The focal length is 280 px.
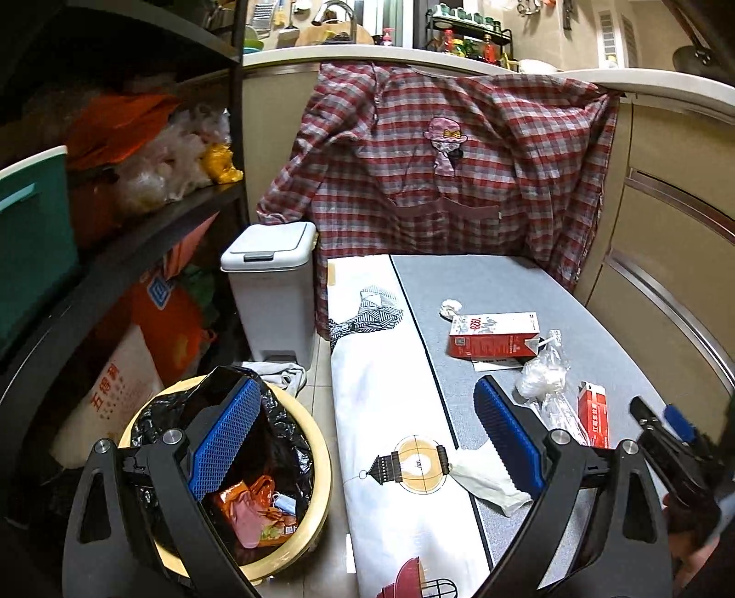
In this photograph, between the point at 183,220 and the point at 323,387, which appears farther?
the point at 323,387

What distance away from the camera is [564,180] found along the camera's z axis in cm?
44.8

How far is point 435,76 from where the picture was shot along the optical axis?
523 mm

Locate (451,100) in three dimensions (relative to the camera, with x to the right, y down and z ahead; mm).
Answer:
(203, -484, 544)

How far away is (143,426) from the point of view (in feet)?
0.80

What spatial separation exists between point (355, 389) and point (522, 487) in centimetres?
27.9

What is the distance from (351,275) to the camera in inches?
21.05

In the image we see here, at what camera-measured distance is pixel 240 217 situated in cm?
69.9

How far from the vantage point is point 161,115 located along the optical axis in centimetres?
31.9

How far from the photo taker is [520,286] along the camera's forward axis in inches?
21.14

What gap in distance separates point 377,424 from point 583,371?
31.9 centimetres

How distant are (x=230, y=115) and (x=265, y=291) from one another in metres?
0.47

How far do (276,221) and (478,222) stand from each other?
0.51 metres

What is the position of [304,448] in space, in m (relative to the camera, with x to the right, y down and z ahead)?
(-0.070, 0.162, 0.274)

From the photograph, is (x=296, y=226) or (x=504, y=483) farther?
(x=296, y=226)

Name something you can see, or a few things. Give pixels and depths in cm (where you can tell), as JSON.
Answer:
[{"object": "printed white cloth", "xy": [381, 396], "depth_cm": 31.0}, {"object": "table", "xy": [506, 285], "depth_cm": 53.5}, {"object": "green bin", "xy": [32, 239]}, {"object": "plaid shirt", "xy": [450, 161], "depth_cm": 61.7}, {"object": "white lidded bin", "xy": [271, 285], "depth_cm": 57.5}, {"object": "crumpled tissue", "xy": [487, 479], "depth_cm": 19.6}]

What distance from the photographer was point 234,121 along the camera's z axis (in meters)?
0.56

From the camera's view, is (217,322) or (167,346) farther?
(217,322)
